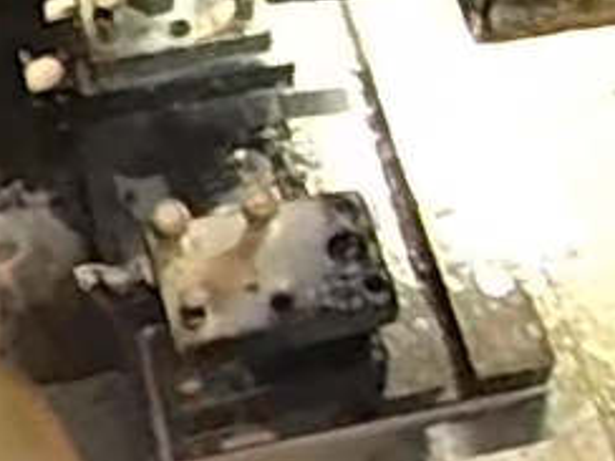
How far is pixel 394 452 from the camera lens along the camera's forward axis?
0.688 metres

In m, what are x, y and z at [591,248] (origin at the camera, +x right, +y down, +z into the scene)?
(0.157, 0.010, 0.843)

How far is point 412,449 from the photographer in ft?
2.257

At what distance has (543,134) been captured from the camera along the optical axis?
0.862m

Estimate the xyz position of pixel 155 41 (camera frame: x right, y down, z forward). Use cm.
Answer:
(-6.7, -8.4, 68.8)

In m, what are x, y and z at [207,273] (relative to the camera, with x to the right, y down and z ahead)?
(-0.039, 0.017, 0.606)

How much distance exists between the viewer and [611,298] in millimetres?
809

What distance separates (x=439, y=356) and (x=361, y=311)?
0.326 ft

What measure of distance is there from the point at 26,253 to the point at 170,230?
0.253 meters

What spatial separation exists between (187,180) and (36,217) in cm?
15.4

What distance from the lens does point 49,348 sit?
82.5 centimetres

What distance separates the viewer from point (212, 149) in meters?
0.731

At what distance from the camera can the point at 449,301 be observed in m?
0.712

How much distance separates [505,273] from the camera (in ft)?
2.347

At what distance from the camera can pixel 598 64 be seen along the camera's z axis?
2.853 ft
